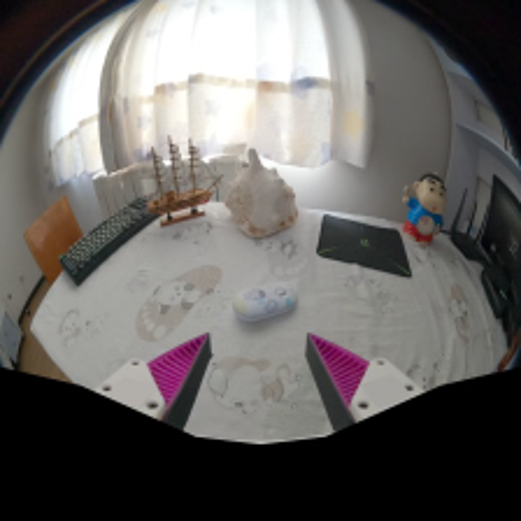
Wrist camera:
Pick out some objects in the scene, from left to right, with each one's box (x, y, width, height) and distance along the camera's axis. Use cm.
1. black keyboard: [60, 198, 98, 88]; 40.8 cm
2. wooden model ship: [147, 137, 74, 89]; 50.1 cm
3. large seashell: [226, 149, 72, 88]; 44.6 cm

